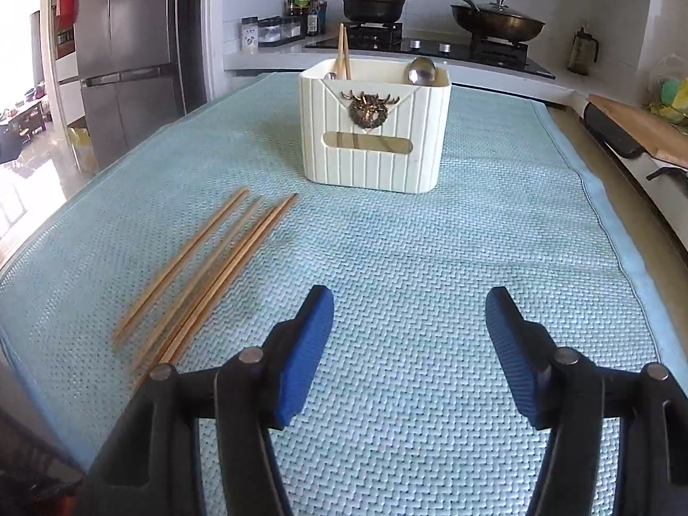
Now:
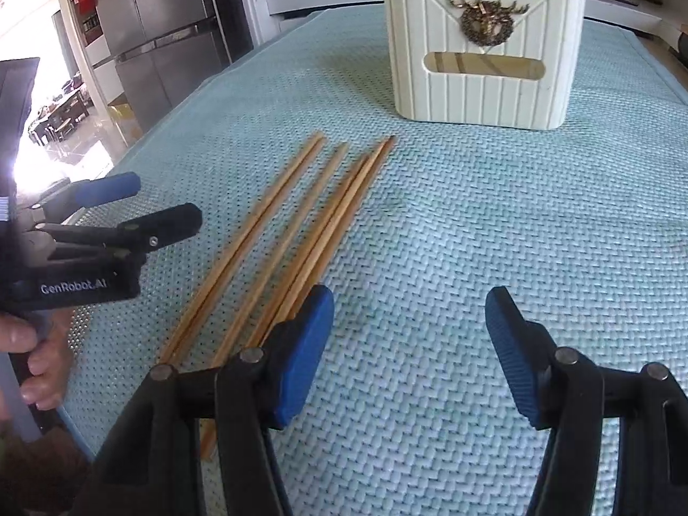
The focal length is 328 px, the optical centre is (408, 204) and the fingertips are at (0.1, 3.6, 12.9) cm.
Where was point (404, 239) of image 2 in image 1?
[288, 263]
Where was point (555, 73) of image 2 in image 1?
[421, 149]
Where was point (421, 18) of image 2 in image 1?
[321, 105]
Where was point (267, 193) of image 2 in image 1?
[202, 227]
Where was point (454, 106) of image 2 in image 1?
[345, 173]
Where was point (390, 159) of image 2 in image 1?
[291, 210]
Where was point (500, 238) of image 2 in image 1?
[357, 268]
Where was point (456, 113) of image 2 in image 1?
[346, 178]
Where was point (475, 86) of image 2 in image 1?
[359, 158]
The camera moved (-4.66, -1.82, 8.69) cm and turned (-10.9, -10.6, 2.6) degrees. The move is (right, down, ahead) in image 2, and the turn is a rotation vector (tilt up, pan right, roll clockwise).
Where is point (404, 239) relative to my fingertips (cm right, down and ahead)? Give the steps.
In image 1: (288, 263)
Lens distortion: too large to triangulate
Depth by eye ~ 19.3 cm
Right of the camera = (x - centre x) * depth / focal length = (404 - 408) * 19.3 / 328 = -0.2 cm
Down from the camera = (y - centre y) * depth / focal length = (239 - 204) * 19.3 / 328 = 2.1 cm
Offset = (right, down, depth) - fingertips = (-0.2, 2.1, 19.3) - (0.1, 3.6, 12.9) = (-0.3, -1.5, 6.4) cm
Between the fingers? no
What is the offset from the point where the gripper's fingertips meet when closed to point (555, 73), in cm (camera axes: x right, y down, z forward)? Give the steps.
In image 1: (421, 149)
Lens distortion: too large to triangulate
Depth by eye ~ 22.6 cm
Right of the camera ~ 11.7 cm
Down from the camera ~ -10.4 cm
Offset = (right, down, depth) - fingertips = (11.7, -10.4, 22.6) - (0.1, 3.6, 12.9) = (11.6, -14.0, 9.7) cm
Between the fingers? no
